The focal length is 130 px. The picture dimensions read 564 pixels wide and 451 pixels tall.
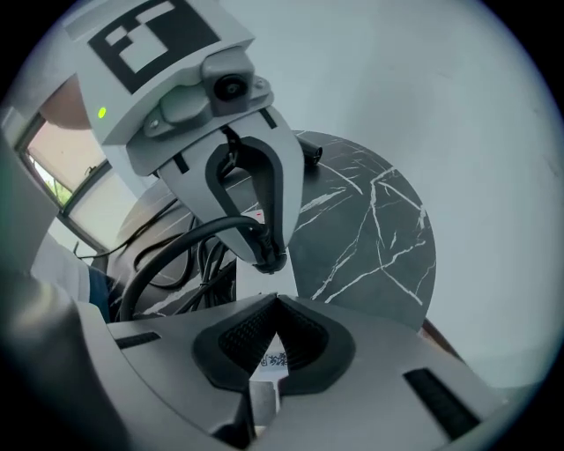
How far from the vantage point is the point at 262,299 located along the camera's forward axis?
0.08 m

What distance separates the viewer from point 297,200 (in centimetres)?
11.4

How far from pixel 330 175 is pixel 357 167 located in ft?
0.28

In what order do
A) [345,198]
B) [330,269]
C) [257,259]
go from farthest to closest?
[345,198], [330,269], [257,259]

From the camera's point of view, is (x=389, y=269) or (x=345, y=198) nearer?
(x=389, y=269)

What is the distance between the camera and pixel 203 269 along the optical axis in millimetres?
153

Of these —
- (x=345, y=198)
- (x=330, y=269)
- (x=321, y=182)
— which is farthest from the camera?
(x=321, y=182)

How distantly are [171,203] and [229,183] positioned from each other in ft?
0.49

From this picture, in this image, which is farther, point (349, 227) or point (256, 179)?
point (349, 227)

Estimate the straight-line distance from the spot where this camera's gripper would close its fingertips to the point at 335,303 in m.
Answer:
0.07

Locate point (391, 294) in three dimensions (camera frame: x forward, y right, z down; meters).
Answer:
(0.116, 0.127, 0.077)

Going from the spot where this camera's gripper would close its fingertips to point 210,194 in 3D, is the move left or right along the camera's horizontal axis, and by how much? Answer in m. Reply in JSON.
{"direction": "left", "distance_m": 0.048}

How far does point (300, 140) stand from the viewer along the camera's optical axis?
0.859 ft

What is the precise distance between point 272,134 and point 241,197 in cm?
15.7

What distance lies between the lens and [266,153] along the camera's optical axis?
99 millimetres

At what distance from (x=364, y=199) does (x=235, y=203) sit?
22.8 centimetres

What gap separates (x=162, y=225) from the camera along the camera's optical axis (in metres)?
0.22

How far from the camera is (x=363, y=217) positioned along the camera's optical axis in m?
0.18

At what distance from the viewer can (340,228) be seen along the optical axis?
177 mm

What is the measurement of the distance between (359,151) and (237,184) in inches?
14.18

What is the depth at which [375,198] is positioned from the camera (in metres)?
0.21

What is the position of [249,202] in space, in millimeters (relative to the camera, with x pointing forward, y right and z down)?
(228, -55, -45)

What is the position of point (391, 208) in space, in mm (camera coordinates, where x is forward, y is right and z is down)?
(191, 193, -34)

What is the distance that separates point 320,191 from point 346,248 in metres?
0.12

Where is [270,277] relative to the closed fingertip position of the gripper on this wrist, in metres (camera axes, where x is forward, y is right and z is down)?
(0.014, -0.003, -0.006)

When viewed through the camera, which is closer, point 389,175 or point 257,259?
point 257,259

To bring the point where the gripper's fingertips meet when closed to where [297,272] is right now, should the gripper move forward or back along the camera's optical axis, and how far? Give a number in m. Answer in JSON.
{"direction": "forward", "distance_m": 0.040}
